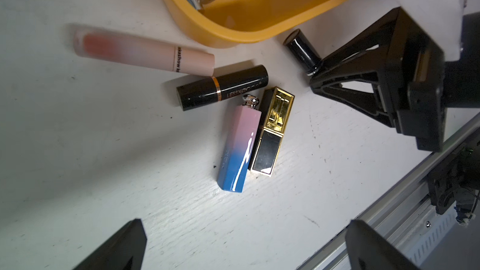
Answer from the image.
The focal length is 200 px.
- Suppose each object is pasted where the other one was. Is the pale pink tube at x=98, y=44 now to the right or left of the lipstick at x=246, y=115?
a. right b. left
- a
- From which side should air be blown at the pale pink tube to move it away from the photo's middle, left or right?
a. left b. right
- b
